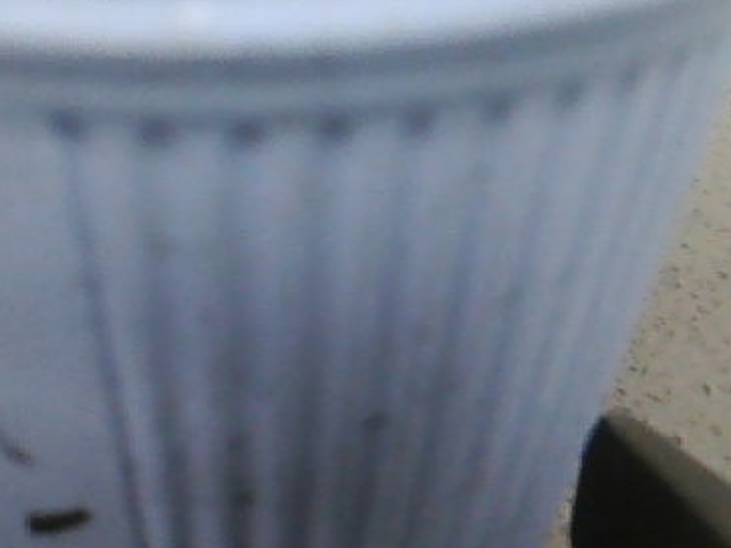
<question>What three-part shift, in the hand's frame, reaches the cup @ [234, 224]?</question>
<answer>My fingers reach the cup @ [234, 224] once I move 0.4 centimetres left, 5.2 centimetres up and 4.7 centimetres back.</answer>
